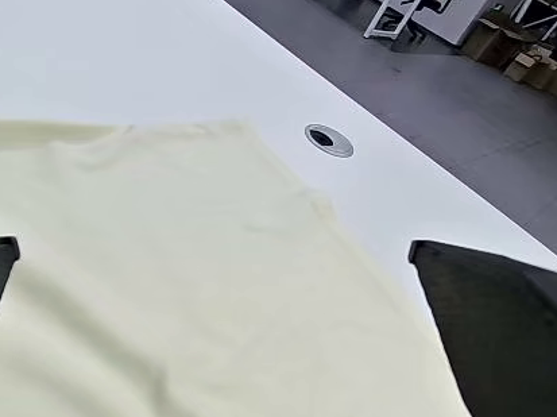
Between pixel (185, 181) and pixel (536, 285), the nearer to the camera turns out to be pixel (536, 285).
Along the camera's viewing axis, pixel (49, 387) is 16.1cm out.
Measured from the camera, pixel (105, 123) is 31.6cm away.
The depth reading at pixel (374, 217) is 38.2cm.
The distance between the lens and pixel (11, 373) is 15.8cm.
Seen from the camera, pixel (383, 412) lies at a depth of 23.4cm.
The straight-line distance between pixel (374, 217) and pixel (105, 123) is 24.5cm.
